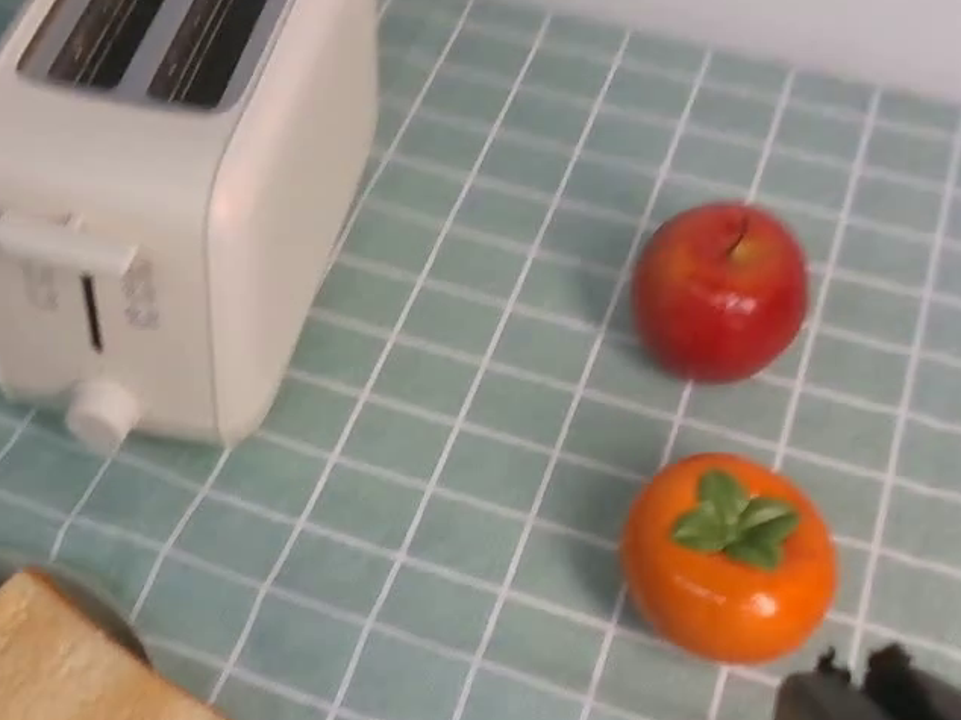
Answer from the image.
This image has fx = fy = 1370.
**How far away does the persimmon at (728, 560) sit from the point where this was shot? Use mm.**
540 mm from the camera.

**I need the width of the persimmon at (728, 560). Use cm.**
8.4 cm wide.

